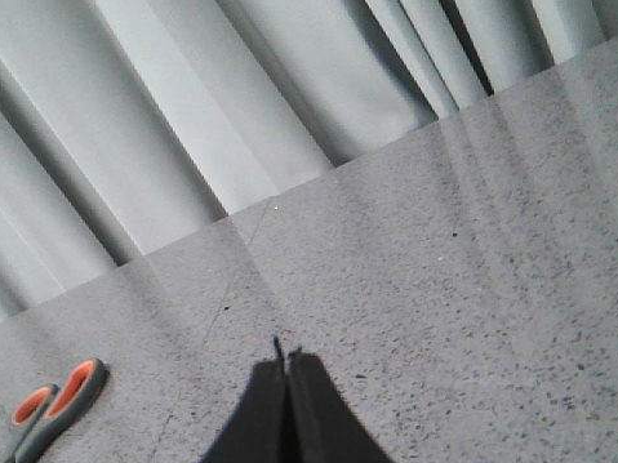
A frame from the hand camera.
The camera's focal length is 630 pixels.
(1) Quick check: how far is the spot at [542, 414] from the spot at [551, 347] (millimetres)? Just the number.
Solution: 36
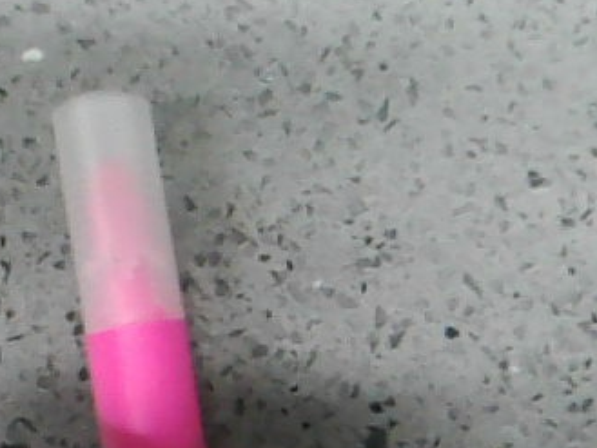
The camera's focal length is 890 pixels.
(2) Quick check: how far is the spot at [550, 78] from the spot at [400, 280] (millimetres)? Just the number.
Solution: 45
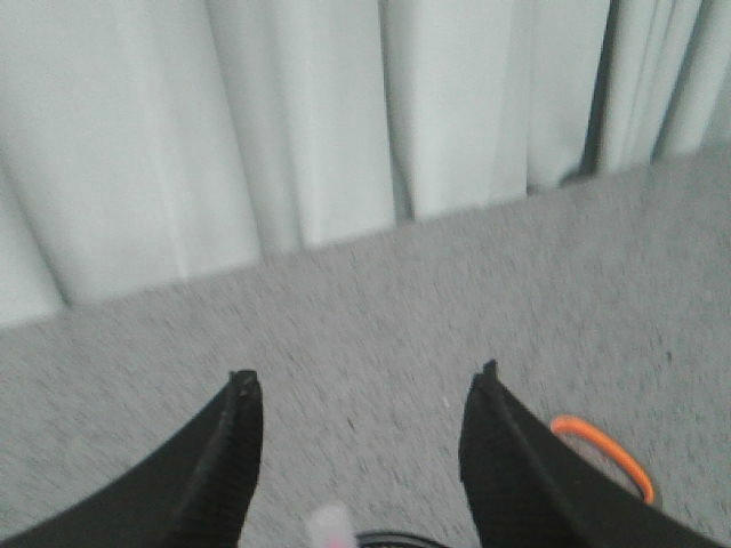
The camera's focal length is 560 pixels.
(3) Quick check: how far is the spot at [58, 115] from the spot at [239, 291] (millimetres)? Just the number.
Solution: 177
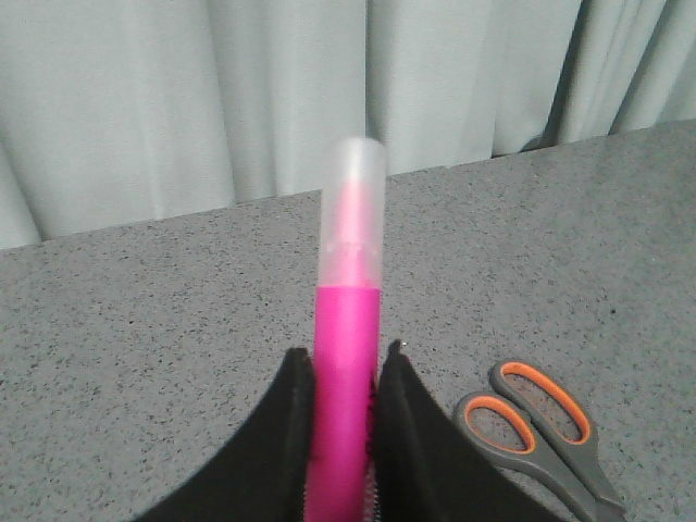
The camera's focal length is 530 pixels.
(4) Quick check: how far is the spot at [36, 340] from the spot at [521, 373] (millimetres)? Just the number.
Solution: 318
